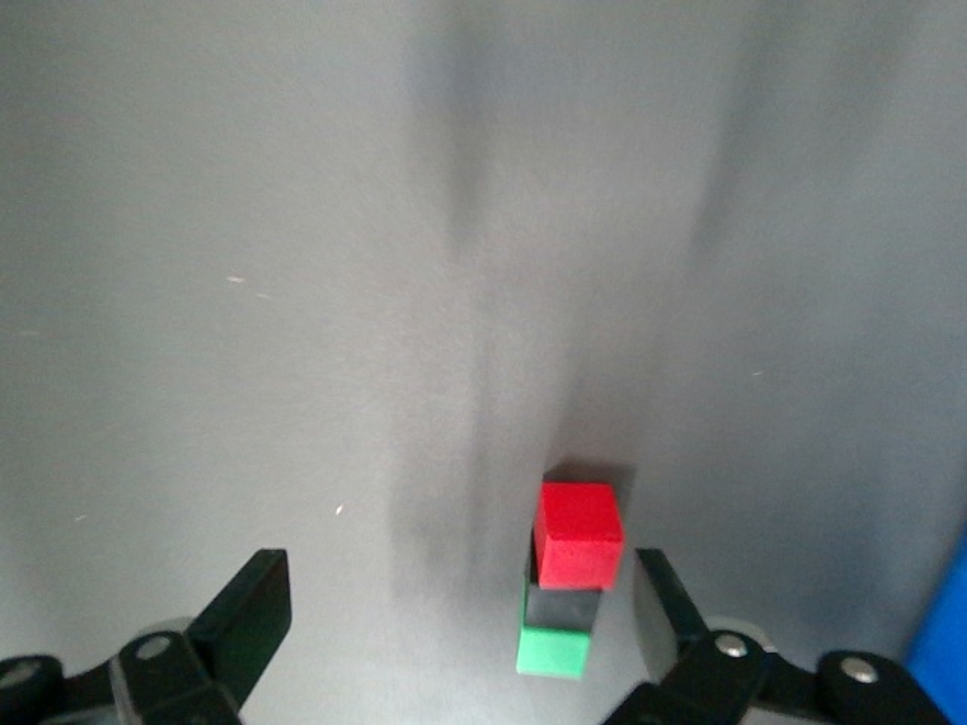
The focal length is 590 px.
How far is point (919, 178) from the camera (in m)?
0.217
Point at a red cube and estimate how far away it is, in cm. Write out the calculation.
Pixel: (579, 536)
Edge pixels: (578, 484), (578, 588)
Size in pixels = 588 - 484 = 104 px
Physical size ~ 4.8 cm
Distance = focal length * physical size / size in pixels = 590 * 4.8 / 104 = 27.2 cm
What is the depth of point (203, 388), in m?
0.280
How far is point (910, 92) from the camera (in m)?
0.205
